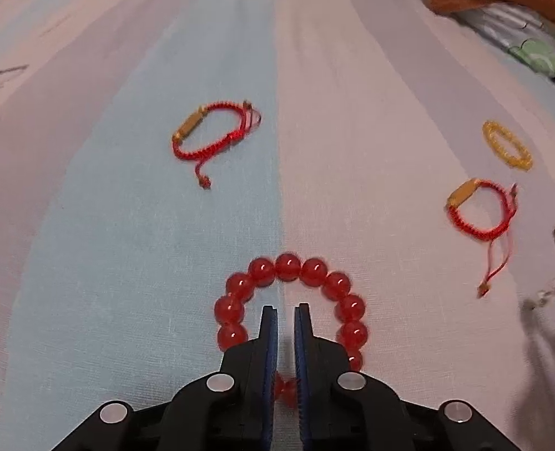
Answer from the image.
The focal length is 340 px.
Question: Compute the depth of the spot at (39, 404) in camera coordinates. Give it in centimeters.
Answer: The scene depth at the spot at (39, 404) is 11.5 cm.

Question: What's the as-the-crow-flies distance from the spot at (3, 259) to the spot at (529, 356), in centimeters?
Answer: The direct distance between the spot at (3, 259) and the spot at (529, 356) works out to 32.1 cm.

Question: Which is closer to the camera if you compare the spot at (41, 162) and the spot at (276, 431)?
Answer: In this photo, of the spot at (41, 162) and the spot at (276, 431), the one closer to the camera is the spot at (276, 431).

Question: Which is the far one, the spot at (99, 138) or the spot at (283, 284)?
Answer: When the spot at (99, 138) and the spot at (283, 284) are compared by camera distance, the farther is the spot at (99, 138).

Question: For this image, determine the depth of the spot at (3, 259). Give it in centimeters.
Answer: The distance from the camera to the spot at (3, 259) is 15.7 cm.

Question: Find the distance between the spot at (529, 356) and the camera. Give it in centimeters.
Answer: The spot at (529, 356) sits 15.0 cm from the camera.

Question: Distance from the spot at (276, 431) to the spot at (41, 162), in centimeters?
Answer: Taking depth into account, the spot at (41, 162) and the spot at (276, 431) are 23.8 cm apart.

